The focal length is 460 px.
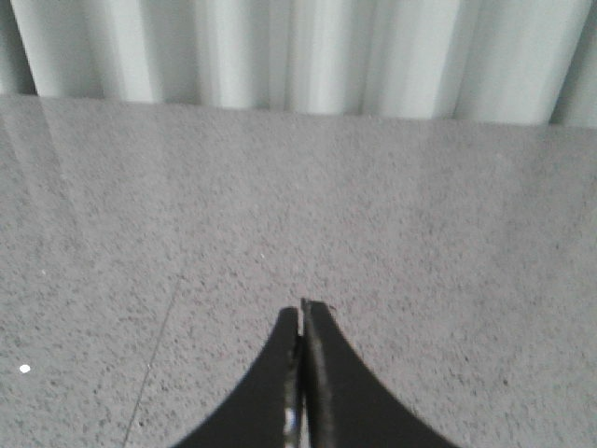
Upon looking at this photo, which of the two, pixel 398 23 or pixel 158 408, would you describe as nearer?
pixel 158 408

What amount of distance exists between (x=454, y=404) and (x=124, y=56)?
57.7 cm

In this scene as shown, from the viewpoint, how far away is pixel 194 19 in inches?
24.35

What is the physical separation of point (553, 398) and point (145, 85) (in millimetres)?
584

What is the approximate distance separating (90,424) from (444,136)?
0.52 metres

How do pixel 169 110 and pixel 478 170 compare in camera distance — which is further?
pixel 169 110

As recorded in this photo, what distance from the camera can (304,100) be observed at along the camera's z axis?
2.167 feet

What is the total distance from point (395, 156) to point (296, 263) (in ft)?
0.78

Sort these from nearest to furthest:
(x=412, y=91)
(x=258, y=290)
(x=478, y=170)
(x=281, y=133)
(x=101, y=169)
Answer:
(x=258, y=290) → (x=101, y=169) → (x=478, y=170) → (x=281, y=133) → (x=412, y=91)

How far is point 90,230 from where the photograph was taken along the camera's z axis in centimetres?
42.0

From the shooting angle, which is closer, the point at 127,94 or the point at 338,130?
the point at 338,130

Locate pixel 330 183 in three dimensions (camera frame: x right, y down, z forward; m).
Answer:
(0.039, -0.033, 0.506)

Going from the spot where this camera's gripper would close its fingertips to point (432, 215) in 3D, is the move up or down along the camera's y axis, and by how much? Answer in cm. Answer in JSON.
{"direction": "up", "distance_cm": 3.0}

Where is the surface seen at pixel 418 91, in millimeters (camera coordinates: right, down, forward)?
(171, -170, 644)

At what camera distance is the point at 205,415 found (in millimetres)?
281

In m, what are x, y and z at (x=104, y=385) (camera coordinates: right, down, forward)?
(-0.121, 0.109, 0.295)

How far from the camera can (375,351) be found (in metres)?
0.33

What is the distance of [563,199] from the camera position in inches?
19.69

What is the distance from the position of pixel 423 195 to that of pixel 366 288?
0.538 ft

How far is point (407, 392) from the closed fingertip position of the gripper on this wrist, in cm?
21.5

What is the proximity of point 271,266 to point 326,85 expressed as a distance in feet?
1.11

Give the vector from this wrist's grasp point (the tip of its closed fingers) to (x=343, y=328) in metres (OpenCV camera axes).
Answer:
(0.033, 0.053, 0.224)

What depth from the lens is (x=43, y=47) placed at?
61.6 centimetres

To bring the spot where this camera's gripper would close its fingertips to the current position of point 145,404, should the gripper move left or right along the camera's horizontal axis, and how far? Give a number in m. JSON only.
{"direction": "left", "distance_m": 0.096}

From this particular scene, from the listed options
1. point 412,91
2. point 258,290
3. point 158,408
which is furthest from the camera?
point 412,91

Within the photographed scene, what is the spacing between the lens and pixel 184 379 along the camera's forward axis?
301 mm

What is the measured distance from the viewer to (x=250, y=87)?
2.127 feet
